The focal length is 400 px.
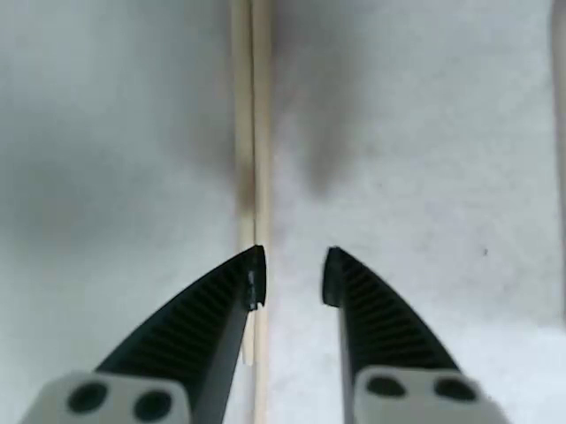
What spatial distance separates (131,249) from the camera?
14.7 cm

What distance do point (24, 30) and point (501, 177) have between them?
16.4 cm

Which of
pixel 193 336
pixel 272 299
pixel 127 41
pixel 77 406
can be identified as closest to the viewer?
pixel 77 406

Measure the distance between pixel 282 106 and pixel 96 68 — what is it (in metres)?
0.06

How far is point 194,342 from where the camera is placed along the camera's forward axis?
9.2 centimetres

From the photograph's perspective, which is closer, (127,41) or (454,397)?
(454,397)

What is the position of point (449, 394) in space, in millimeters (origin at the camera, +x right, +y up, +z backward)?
(30, -35, -76)

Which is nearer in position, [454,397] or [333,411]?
[454,397]

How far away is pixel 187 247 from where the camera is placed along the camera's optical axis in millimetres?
148

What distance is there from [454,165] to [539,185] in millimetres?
33

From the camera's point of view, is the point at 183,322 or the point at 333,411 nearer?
the point at 183,322

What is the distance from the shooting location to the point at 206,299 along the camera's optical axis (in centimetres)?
10.6

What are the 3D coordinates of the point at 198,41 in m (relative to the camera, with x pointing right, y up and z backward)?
(-0.029, 0.053, -0.125)

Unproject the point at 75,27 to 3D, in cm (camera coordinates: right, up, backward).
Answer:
(-6.6, 5.6, -12.2)

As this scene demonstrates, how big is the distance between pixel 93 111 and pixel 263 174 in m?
0.06

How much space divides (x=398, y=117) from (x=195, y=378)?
99 mm

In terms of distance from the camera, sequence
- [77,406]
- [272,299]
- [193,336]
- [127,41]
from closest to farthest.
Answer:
[77,406] < [193,336] < [127,41] < [272,299]

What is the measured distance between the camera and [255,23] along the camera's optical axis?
0.12 m

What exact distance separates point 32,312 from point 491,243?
17.9cm

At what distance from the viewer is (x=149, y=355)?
0.09 meters

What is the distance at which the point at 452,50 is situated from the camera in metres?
0.12

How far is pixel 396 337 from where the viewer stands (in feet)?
0.30

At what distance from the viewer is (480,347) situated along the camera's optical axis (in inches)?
6.65
